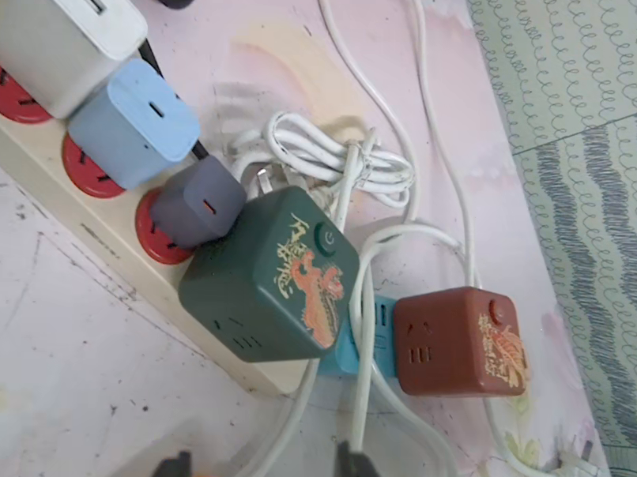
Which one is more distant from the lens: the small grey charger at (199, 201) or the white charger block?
small grey charger
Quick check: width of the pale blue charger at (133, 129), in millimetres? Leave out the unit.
41
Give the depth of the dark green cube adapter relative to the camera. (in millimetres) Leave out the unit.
220
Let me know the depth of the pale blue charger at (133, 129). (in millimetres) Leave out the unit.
216
